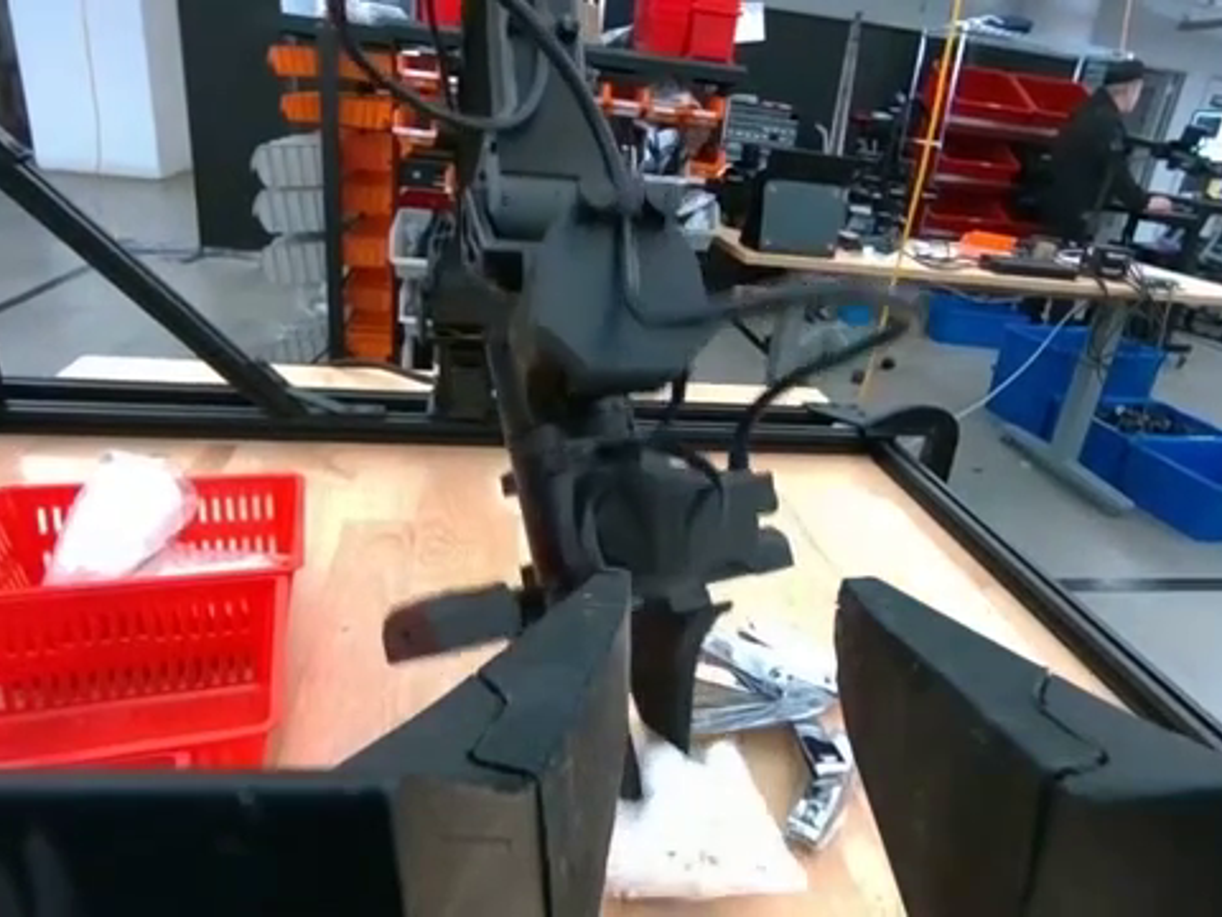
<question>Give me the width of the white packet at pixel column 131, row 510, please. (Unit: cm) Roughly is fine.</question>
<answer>4 centimeters</answer>
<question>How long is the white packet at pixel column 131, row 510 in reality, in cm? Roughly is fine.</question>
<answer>7 centimeters</answer>
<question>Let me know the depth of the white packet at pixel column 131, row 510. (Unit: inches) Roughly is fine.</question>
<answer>15 inches</answer>
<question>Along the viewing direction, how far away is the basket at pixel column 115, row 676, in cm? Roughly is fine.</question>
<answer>38 centimeters</answer>
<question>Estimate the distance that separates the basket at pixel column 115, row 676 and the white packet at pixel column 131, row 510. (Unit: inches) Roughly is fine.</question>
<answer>3 inches</answer>
